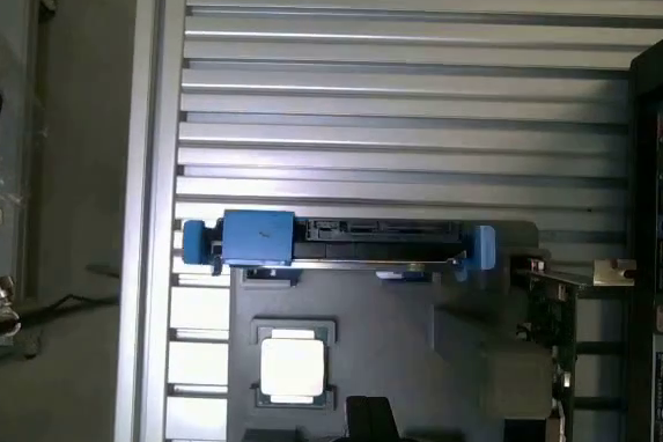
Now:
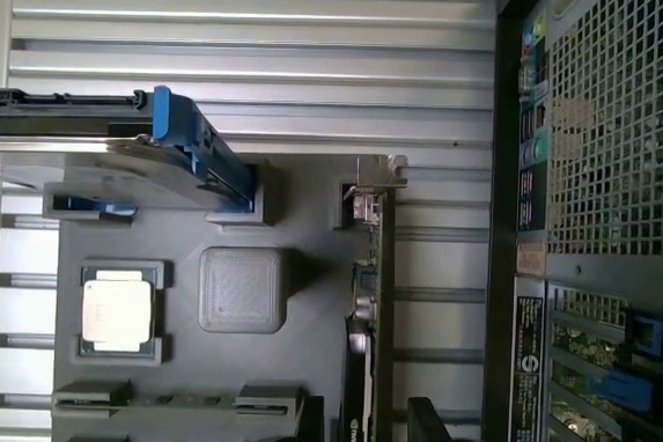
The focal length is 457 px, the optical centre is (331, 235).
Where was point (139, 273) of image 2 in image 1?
[311, 332]
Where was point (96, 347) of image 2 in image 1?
[273, 399]
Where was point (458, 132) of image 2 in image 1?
[592, 199]
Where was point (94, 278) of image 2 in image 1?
[269, 336]
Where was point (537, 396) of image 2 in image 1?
out of view
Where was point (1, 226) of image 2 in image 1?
[171, 285]
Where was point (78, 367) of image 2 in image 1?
[254, 416]
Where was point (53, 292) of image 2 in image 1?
[223, 346]
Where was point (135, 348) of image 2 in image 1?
[309, 400]
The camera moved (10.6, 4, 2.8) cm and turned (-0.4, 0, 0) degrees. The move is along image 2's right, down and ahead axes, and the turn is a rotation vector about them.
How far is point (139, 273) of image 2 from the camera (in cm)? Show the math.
Match in image 1: (311, 332)
Lens distortion: small
Without the rotation = (311, 332) rotated by (0.4, 0, 0) degrees = (311, 329)
Shift in x = 311 − 139 = 172 px
Pixels from centre = 311 − 331 = -20 px
Depth = (focal length × move right − pixels from centre × move ahead) ÷ shift = (457 × 10.6 − (-20) × 2.8) ÷ 172 = (4844.2 − (-56)) ÷ 172 = 4900.2 ÷ 172 = 28.5 cm
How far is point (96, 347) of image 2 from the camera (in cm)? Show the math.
Match in image 1: (273, 399)
Lens distortion: small
Without the rotation = (273, 399) rotated by (0.4, 0, 0) degrees = (273, 395)
Shift in x = 273 − 96 = 177 px
Pixels from centre = 273 − 331 = -58 px
Depth = (focal length × move right − pixels from centre × move ahead) ÷ shift = (457 × 10.6 − (-58) × 2.8) ÷ 177 = (4844.2 − (-162.4)) ÷ 177 = 5006.6 ÷ 177 = 28.3 cm
